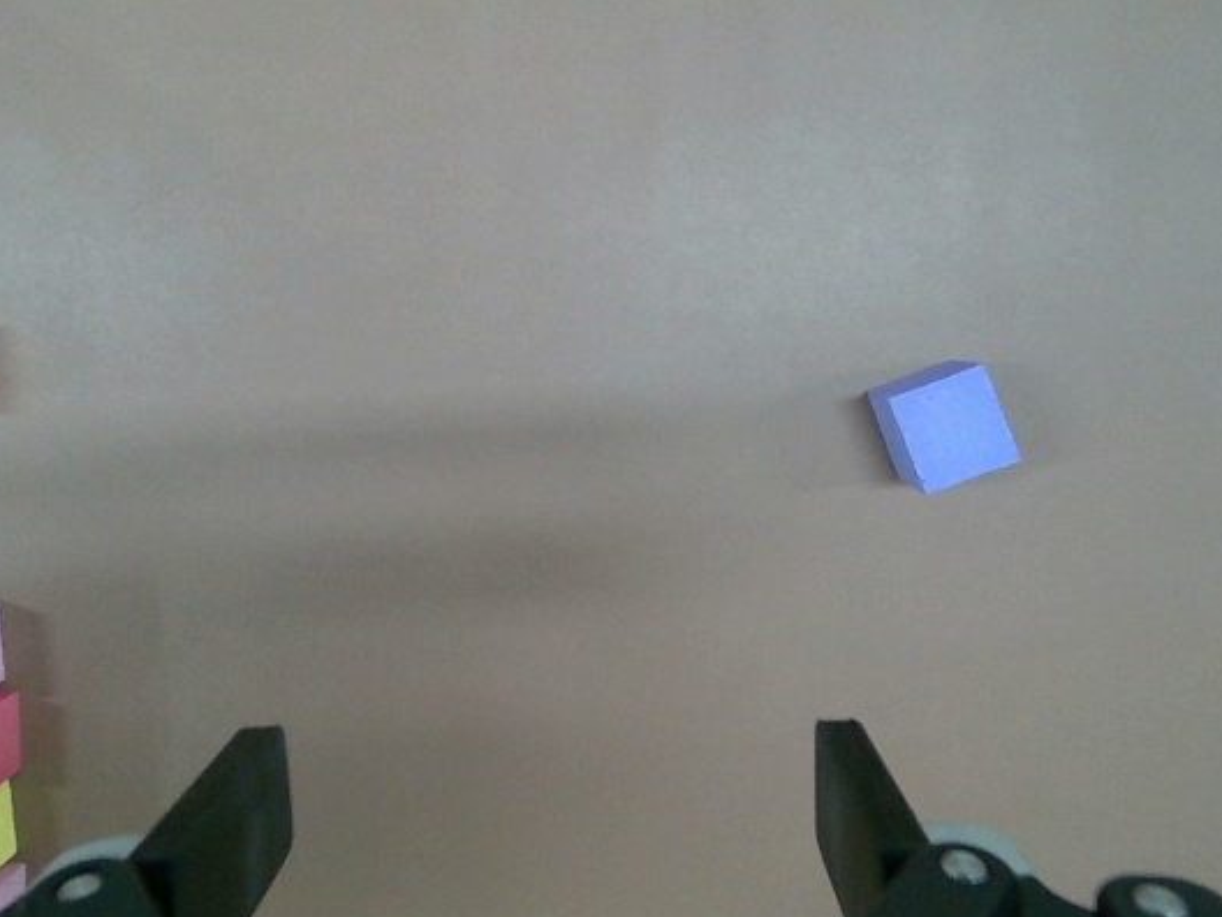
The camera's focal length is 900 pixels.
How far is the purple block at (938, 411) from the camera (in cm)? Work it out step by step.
Real span ~ 6.7 cm
Opposite edges: (924, 372), (965, 480)
Span in the image = sqrt((965 - 924)**2 + (480 - 372)**2) = 116 px
Distance = focal length * real span / span in the image = 900 * 6.7 / 116 = 52.0 cm
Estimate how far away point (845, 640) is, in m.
0.594
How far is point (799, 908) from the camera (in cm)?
61.5
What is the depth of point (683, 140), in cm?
56.6
